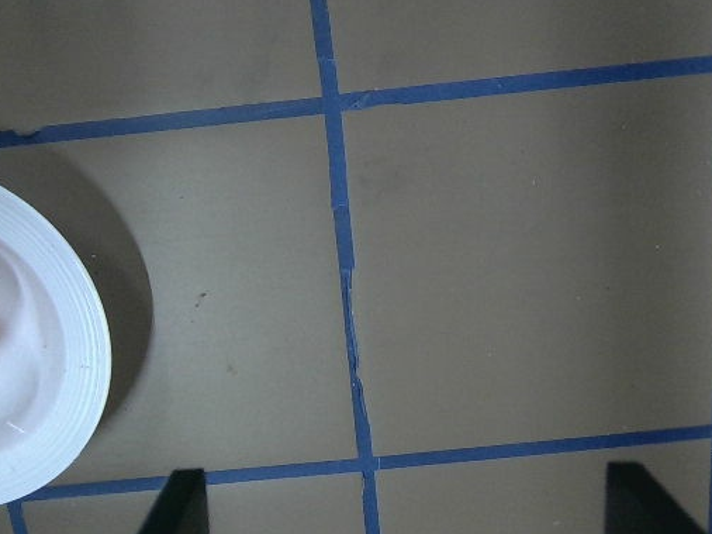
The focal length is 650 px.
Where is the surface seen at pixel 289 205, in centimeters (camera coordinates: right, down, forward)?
(-4.1, -3.8, 40.3)

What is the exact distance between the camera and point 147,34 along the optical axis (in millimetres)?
376

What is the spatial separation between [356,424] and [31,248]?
23.0 centimetres

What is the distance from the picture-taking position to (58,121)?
0.39 meters

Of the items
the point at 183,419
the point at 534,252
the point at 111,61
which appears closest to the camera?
the point at 111,61

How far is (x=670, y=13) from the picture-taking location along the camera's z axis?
37.6 centimetres

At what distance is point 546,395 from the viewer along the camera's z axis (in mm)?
439

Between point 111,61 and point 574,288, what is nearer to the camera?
point 111,61

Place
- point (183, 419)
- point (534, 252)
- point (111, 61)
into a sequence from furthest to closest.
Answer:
point (183, 419) > point (534, 252) > point (111, 61)

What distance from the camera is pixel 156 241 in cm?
40.8

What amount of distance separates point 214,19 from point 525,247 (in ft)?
0.76

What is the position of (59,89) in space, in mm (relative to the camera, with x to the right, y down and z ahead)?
(-175, -105, 383)

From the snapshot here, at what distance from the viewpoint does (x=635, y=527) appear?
5.19 inches

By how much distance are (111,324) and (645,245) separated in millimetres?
343

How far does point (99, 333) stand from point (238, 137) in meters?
0.14

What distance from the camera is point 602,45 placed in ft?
1.25

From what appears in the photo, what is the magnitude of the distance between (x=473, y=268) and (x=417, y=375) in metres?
0.08

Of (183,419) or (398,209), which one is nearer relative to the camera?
(398,209)

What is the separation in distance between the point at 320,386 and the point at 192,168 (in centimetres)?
16.3

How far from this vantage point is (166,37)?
0.38 metres

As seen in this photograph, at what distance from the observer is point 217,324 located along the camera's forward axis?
42.3 centimetres

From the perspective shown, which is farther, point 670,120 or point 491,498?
point 491,498

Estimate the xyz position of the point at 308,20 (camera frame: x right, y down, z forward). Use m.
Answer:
(-0.027, -0.143, 0.375)
